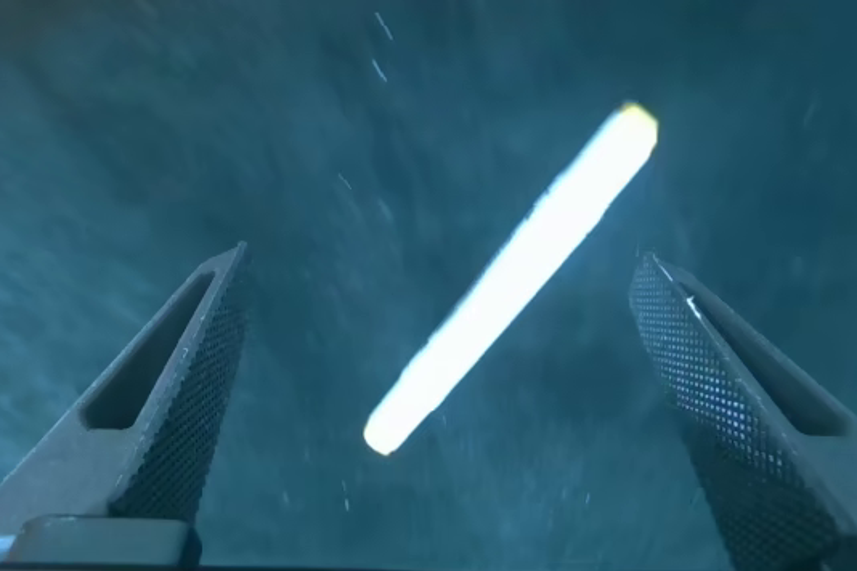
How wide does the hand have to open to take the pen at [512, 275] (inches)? approximately 0.8 inches
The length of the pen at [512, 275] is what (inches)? approximately 6.1 inches
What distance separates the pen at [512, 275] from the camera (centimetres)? approximately 18.1 centimetres
